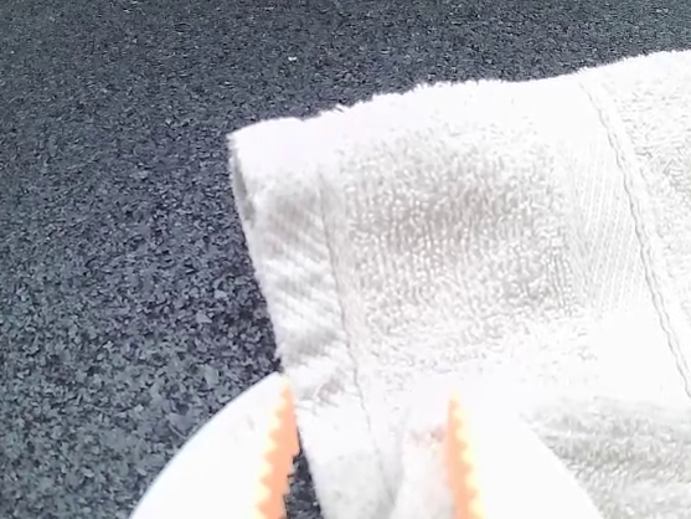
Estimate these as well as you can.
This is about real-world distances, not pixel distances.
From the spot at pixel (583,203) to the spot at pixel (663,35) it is 11.7 cm.
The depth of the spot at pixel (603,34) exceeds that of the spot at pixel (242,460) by 10.4 cm.
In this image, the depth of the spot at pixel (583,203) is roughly 13.4 cm.
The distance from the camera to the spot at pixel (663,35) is 20.6 cm.
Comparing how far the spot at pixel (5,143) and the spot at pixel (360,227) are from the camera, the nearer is the spot at pixel (360,227).
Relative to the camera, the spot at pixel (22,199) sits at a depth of 16.6 cm.
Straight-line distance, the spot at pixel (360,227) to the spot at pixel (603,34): 13.3 cm.
